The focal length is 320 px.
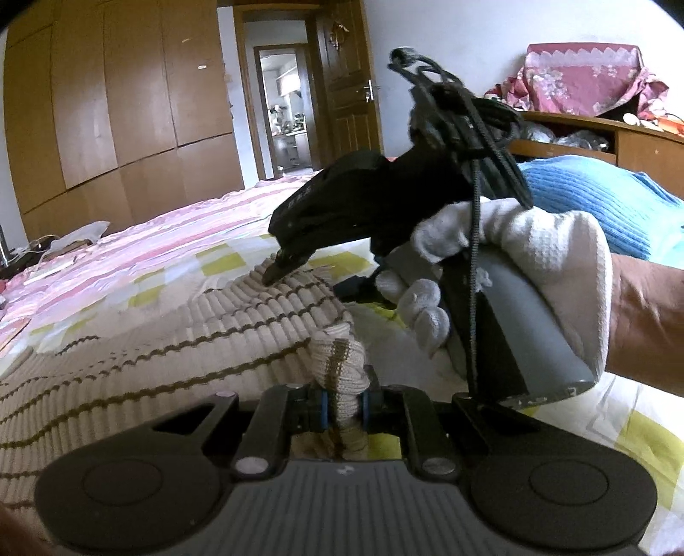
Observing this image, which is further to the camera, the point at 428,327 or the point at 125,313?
the point at 125,313

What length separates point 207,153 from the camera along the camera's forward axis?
188.5cm

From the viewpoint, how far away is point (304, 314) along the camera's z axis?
8.54 inches

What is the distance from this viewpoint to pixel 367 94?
216.8 centimetres

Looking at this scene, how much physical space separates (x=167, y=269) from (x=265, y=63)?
436.0 centimetres

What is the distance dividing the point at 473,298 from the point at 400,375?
101 mm

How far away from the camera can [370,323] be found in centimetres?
25.2

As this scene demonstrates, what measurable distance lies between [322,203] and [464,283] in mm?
98

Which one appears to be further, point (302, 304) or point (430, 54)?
point (430, 54)

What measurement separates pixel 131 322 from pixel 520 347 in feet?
1.115

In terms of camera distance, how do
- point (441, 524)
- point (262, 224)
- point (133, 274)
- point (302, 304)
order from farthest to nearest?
point (262, 224) > point (133, 274) > point (302, 304) > point (441, 524)

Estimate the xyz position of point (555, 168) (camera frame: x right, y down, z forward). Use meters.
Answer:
(0.202, -0.124, 0.239)

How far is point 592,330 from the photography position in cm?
8.5

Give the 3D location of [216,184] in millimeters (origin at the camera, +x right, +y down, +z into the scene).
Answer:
(-894, -789, 2005)

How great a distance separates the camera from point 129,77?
52.89 inches

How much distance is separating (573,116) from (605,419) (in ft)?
4.290

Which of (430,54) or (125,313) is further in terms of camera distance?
(430,54)

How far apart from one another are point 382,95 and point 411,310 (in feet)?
8.512

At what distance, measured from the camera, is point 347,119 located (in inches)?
100.03

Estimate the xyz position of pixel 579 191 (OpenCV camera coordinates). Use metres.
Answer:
(0.201, -0.090, 0.207)

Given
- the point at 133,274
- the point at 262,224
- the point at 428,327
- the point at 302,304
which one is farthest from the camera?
the point at 262,224

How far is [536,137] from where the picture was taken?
103.3 cm

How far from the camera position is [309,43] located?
2.490 m
